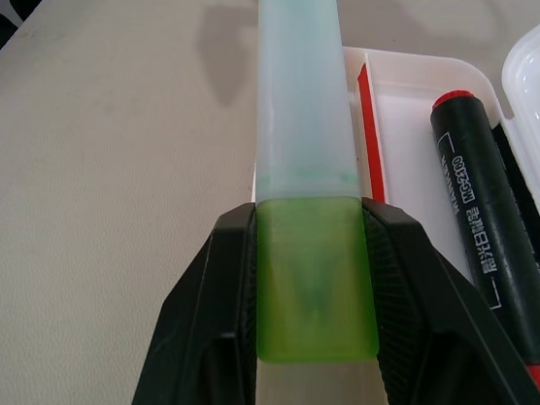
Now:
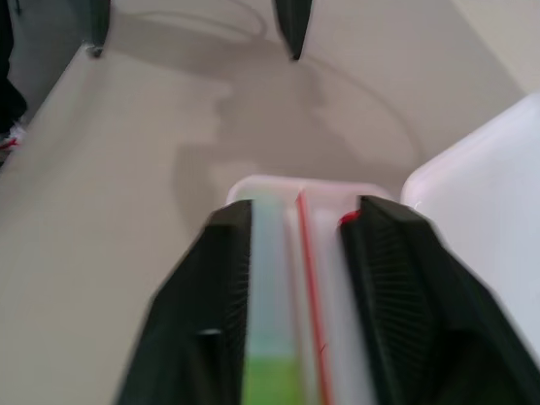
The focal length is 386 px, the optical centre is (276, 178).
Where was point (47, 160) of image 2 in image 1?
[61, 24]
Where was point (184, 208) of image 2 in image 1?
[214, 78]
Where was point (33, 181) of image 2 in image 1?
[43, 43]
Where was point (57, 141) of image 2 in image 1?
[75, 5]
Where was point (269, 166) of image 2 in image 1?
hidden
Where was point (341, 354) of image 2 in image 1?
hidden
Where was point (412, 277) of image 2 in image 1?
on the gripper
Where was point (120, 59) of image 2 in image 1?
out of view
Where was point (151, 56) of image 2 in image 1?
out of view
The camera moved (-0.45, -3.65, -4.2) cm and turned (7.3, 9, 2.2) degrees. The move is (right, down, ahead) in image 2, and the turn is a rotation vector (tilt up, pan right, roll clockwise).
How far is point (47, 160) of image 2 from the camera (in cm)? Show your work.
Match in image 1: (61, 24)
Lens distortion: small
Without the rotation = (61, 24) rotated by (-7.3, -9, -2.2) degrees = (-20, 75)
Parallax in y = 75 - 160 = -85 px
Pixels from centre = 75 - 178 = -103 px
Depth = (focal length · move down - pixels from centre · move ahead) / parallax = (386 · (-3.65) - (-103) · (-4.2)) / (-85) = (-1408.9 - 432.6) / (-85) = -1841.5 / (-85) = 21.7 cm
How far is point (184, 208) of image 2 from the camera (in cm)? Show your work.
Match in image 1: (214, 78)
Lens distortion: small
Without the rotation = (214, 78) rotated by (-7.3, -9, -2.2) degrees = (149, 130)
Parallax in y = 130 - 208 = -78 px
Pixels from centre = 130 - 178 = -48 px
Depth = (focal length · move down - pixels from centre · move ahead) / parallax = (386 · (-3.65) - (-48) · (-4.2)) / (-78) = (-1408.9 - 201.6) / (-78) = -1610.5 / (-78) = 20.6 cm
